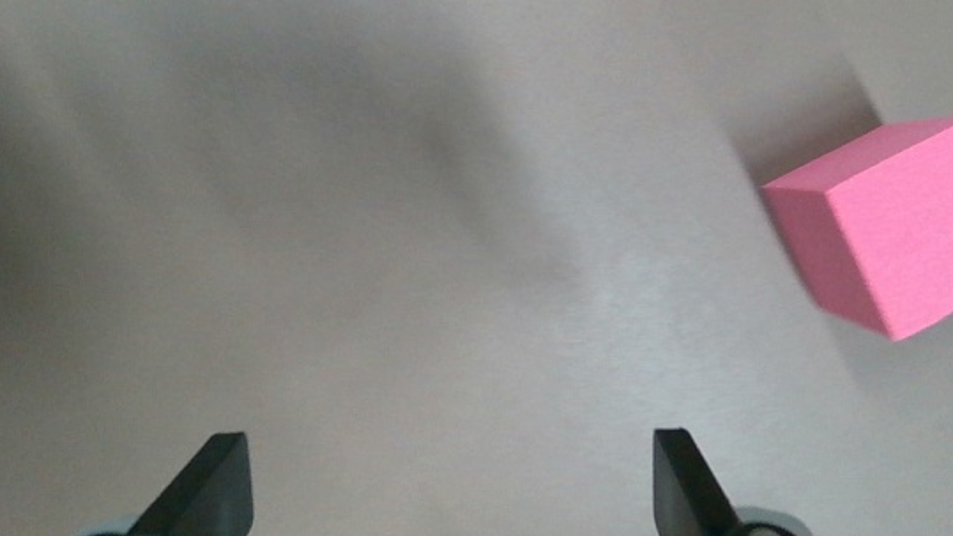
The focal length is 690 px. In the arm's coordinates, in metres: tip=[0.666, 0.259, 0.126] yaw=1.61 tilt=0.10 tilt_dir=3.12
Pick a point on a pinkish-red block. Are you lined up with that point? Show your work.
Pinkish-red block: pixel (906, 223)
Going straight down, the gripper lands at: (469, 325)
Offset right in the picture ~ 0.153 m
Offset up in the picture ~ 0.046 m
Picture right, in the arm's axes = (cos(yaw), sin(yaw)) = (cos(1.61), sin(1.61)) = (-0.039, 0.999)
Picture up, in the arm's axes = (-sin(yaw), cos(yaw)) = (-0.999, -0.039)
Move = offset right * picture right + offset up * picture up = 0.153 * (-0.039, 0.999) + 0.046 * (-0.999, -0.039) = (-0.052, 0.151) m
Goal = tip + move = (0.666, 0.259) + (-0.052, 0.151) = (0.614, 0.410) m
Distance to move = sqrt((-0.052)**2 + 0.151**2) = 0.160 m
Lined up (within 0.02 m)? 0.160 >= 0.02, so no
